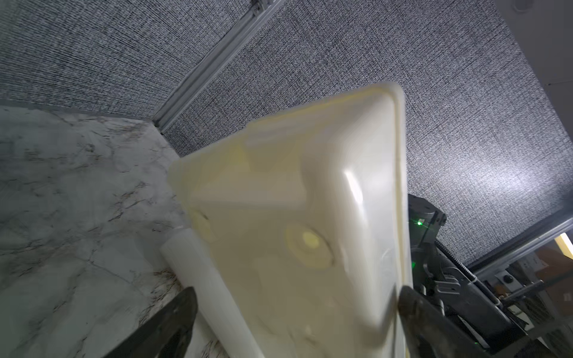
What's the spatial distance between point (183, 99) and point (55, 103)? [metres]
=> 0.278 metres or so.
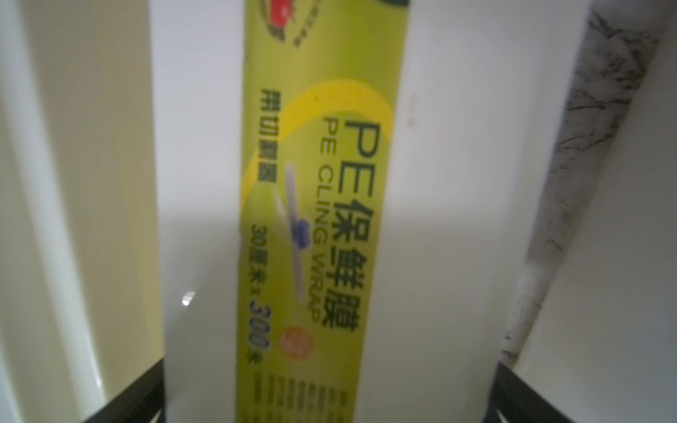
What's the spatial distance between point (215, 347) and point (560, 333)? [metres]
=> 0.176 metres or so.
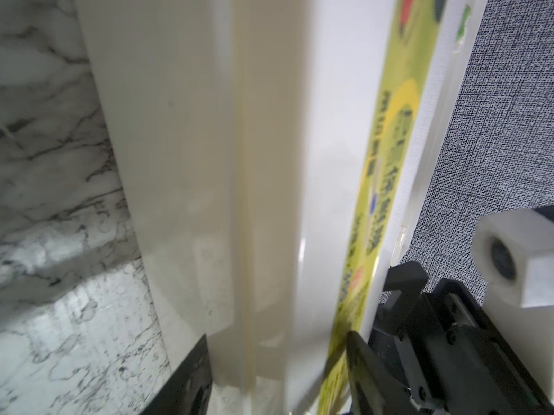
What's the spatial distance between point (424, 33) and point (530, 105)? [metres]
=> 0.596 metres or so.
